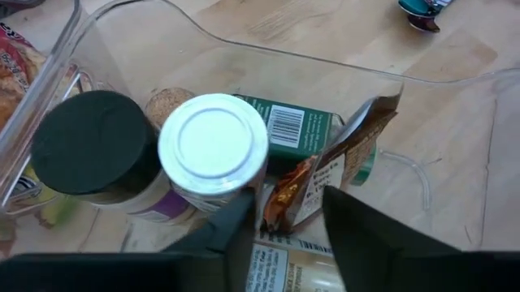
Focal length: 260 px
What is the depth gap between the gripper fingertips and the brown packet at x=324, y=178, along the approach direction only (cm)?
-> 1.8 cm
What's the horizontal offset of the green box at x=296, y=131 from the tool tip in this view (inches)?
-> right: 0.5 in
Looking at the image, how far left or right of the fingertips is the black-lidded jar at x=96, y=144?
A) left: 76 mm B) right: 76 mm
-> A) left: 76 mm
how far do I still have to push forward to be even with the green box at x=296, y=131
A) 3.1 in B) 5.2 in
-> A) 3.1 in
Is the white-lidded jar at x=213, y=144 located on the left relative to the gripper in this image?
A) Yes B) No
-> A) Yes
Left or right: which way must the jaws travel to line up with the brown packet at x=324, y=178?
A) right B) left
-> A) right
